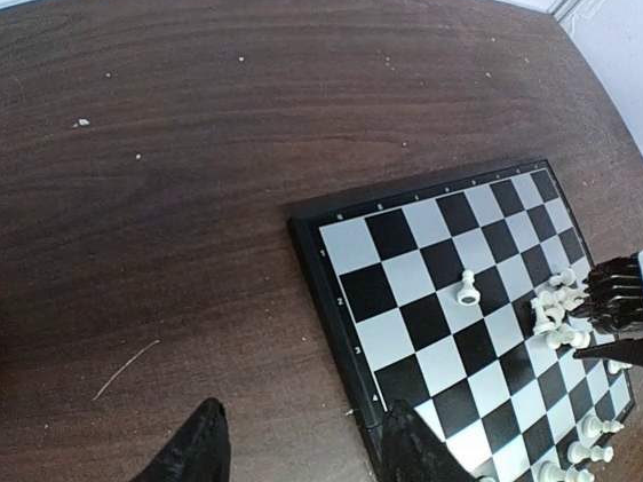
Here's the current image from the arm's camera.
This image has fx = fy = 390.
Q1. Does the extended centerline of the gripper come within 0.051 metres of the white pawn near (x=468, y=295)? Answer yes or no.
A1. No.

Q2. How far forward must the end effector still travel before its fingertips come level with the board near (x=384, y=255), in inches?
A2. About 6 inches.

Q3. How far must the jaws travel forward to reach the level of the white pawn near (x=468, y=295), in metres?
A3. About 0.13 metres.

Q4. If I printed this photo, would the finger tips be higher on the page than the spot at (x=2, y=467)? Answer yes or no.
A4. Yes.

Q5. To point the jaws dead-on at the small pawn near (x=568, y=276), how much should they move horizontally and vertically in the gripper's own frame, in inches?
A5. 9 inches right, 3 inches down.

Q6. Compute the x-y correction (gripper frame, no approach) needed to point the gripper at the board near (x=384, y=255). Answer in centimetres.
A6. 5 centimetres right, 4 centimetres down.

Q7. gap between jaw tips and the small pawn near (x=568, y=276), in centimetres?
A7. About 29 centimetres.

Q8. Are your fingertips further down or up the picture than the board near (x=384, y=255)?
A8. Down.

